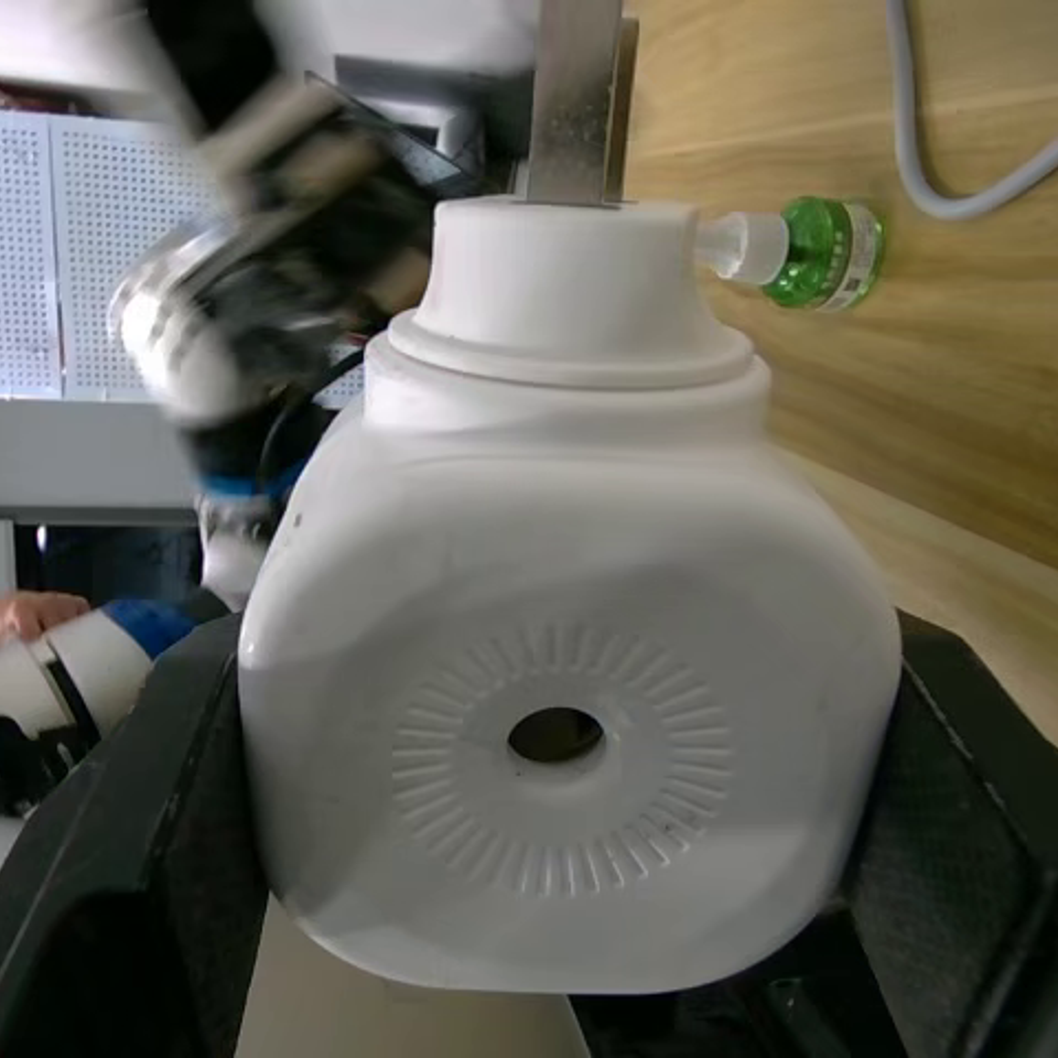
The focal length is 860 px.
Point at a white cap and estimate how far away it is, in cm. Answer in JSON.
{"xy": [743, 247], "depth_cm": 33.9}
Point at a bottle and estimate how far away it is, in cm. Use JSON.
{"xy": [812, 254], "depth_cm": 34.1}
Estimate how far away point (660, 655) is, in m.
0.070
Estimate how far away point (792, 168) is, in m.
0.394
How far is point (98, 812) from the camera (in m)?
0.062
